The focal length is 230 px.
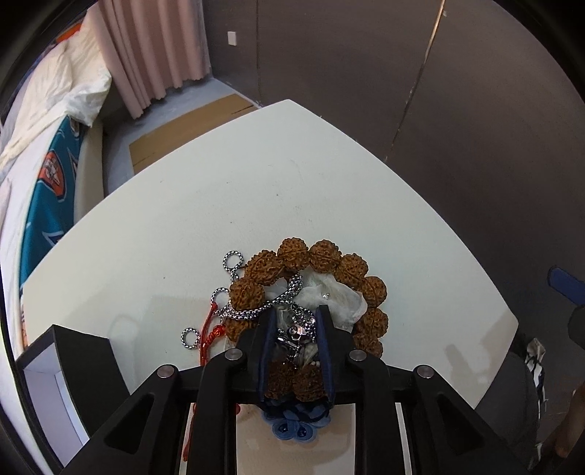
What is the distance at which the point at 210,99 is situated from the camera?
3.318ft

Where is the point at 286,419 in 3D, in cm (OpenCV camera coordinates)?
(-0.3, 7.8, 8.5)

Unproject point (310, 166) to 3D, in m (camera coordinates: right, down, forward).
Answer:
(0.014, -0.076, 0.185)

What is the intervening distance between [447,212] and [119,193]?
664 millimetres

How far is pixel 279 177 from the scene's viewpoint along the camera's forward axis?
17.9cm

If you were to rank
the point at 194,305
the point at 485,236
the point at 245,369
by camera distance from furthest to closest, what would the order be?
the point at 485,236, the point at 194,305, the point at 245,369

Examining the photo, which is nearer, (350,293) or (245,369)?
(245,369)

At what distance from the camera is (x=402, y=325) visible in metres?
0.132

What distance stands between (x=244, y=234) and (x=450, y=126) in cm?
50.4

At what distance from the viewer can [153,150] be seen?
0.827 m

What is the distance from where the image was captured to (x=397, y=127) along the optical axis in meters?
0.476

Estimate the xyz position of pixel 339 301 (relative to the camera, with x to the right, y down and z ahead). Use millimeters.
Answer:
(23, 24, 110)

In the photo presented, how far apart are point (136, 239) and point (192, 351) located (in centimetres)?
10.4

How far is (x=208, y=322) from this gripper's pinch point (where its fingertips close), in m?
0.055

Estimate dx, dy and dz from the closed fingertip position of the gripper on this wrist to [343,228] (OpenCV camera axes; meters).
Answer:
(0.036, -0.054, 0.030)

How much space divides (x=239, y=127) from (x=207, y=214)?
0.114 m

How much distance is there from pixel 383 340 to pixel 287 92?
3.071 feet

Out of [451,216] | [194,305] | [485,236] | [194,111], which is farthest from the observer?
[194,111]

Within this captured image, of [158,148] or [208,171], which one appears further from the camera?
[158,148]

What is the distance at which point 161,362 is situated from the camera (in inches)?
4.64

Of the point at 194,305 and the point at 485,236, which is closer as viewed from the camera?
the point at 194,305

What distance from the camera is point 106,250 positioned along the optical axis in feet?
0.485

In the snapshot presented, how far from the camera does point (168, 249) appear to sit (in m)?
0.151

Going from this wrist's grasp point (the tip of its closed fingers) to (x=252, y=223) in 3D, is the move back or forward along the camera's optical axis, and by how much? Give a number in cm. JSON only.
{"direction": "forward", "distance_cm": 3.0}

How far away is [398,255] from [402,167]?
0.514 meters

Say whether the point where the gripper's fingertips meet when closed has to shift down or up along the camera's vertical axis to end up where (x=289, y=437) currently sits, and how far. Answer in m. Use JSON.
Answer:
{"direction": "down", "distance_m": 0.050}

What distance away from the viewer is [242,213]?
164mm
